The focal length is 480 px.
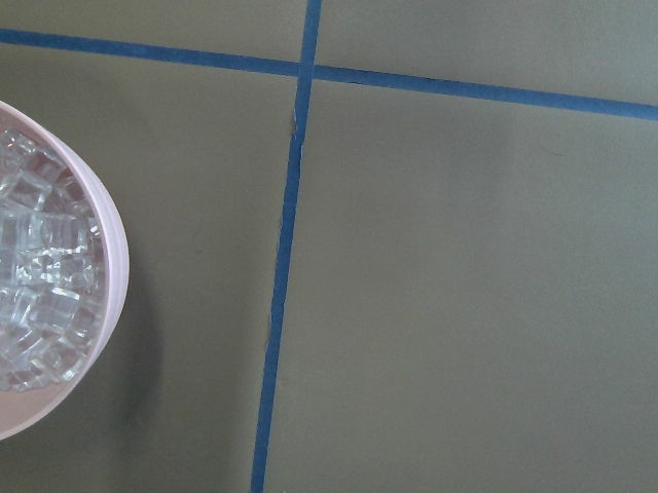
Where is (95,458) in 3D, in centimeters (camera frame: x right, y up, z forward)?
(-17.7, -16.2, 35.8)

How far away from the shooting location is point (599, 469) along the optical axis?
35.9 cm

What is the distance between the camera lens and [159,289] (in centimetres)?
35.0

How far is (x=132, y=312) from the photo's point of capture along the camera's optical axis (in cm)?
35.1

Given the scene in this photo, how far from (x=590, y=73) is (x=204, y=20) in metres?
0.280

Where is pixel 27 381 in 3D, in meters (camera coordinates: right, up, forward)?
(-0.185, -0.084, 0.290)

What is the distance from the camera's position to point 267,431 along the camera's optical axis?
35.7 centimetres

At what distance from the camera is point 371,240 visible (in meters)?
0.349

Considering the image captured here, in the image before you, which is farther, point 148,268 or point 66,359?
point 148,268

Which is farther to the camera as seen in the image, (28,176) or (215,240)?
(215,240)

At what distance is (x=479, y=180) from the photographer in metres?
0.346

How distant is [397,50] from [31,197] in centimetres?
26.2

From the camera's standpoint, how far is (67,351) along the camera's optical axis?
0.292m

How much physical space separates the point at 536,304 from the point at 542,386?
62 mm

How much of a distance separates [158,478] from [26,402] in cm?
12.5

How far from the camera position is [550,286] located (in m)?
0.351

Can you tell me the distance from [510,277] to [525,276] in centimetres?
1.1

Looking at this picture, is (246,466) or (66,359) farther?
(246,466)

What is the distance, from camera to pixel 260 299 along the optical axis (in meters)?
0.351

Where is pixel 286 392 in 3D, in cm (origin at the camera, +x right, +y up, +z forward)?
(-3.3, -11.1, 35.5)

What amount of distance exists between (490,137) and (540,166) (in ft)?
0.138
